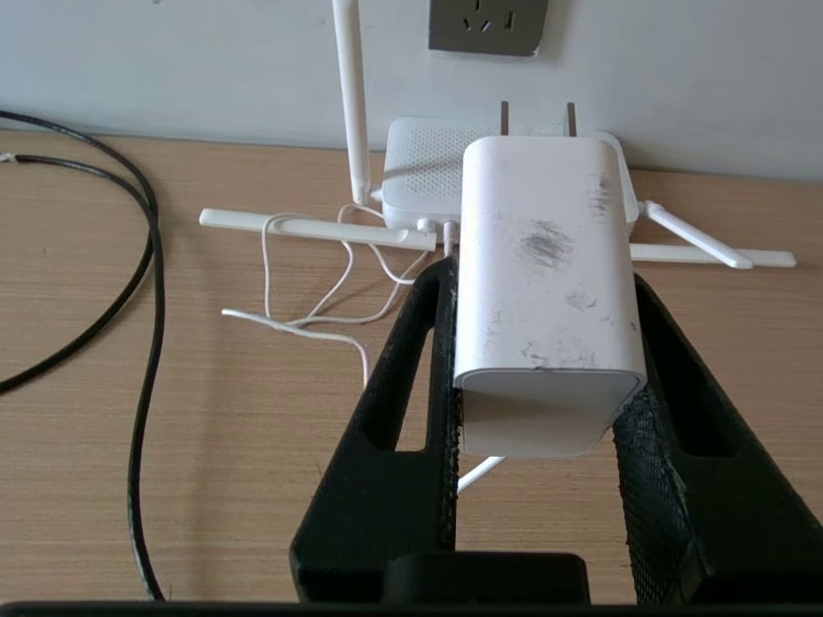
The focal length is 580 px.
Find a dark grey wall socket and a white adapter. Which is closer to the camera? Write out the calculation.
Dark grey wall socket: at (490, 13), depth ~ 43.1 cm
White adapter: at (546, 269), depth ~ 8.3 cm
Depths: 8.3 < 43.1
Closer: white adapter
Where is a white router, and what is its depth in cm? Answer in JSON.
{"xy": [422, 177], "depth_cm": 46.4}
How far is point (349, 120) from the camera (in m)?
0.413
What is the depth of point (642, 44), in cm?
45.6
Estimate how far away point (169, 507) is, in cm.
33.1
